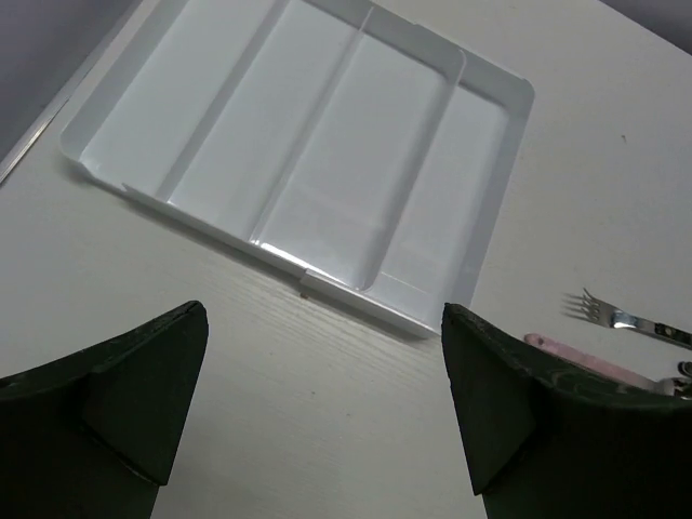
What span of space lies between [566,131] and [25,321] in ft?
1.761

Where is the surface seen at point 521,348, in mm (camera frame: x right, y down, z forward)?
(43, 20, 99)

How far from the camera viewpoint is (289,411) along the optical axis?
339 millimetres

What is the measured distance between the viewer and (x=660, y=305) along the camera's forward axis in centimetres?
43.6

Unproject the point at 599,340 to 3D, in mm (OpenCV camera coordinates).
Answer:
(257, 75, 412)

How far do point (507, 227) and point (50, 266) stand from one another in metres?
0.402

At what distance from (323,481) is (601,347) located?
294 millimetres

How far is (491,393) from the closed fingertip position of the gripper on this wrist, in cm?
6.6

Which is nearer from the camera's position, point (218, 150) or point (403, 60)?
point (218, 150)

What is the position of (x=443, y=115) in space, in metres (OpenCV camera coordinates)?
(0.106, -0.149, 0.425)

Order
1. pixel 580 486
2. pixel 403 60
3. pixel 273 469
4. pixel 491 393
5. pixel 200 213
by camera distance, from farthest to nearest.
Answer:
1. pixel 403 60
2. pixel 200 213
3. pixel 273 469
4. pixel 491 393
5. pixel 580 486

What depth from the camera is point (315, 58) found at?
40.8 centimetres

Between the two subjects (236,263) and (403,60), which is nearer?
(236,263)

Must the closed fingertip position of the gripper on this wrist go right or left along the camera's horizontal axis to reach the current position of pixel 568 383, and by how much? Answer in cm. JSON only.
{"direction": "right", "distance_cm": 4.8}

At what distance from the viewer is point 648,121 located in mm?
487

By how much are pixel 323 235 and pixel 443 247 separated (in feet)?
0.373

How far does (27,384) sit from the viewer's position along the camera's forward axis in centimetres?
7.6

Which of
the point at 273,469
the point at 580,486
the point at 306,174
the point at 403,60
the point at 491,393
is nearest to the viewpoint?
the point at 580,486

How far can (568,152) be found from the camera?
45.2cm

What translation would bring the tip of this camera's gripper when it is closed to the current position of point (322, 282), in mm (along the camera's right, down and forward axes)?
(-7, -2, 190)

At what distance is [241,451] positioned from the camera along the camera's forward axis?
0.325 meters

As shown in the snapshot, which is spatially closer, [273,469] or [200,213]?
[273,469]

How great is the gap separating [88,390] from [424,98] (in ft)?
1.358

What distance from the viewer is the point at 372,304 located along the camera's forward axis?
33.8cm

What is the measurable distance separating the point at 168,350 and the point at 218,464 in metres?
0.244

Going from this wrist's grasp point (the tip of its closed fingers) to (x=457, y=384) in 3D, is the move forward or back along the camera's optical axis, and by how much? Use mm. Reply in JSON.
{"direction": "back", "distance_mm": 22}

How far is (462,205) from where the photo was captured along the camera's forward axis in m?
0.408
